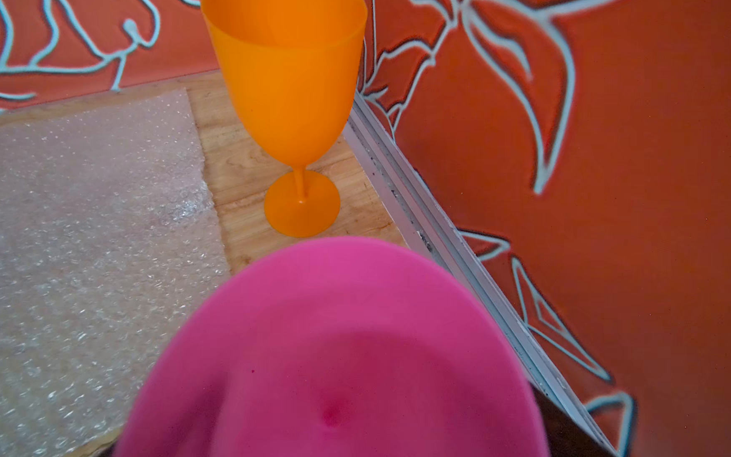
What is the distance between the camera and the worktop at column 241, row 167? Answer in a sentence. The camera depth at the worktop at column 241, row 167 is 29.3cm.
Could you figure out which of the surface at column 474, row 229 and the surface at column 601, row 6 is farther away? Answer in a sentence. Seen from the camera, of the surface at column 474, row 229 and the surface at column 601, row 6 the further one is the surface at column 474, row 229.
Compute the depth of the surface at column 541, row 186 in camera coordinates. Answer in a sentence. The surface at column 541, row 186 is at a depth of 22.9cm.
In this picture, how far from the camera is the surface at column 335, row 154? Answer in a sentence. Measured from the camera, the surface at column 335, row 154 is 31.8cm away.
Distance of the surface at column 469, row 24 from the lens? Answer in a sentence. The surface at column 469, row 24 lies at roughly 23.3cm from the camera.
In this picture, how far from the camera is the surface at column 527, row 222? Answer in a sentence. In camera coordinates, the surface at column 527, row 222 has a depth of 25.2cm.
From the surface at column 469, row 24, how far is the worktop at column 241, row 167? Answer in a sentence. The worktop at column 241, row 167 lies at a distance from the surface at column 469, row 24 of about 24.8cm.
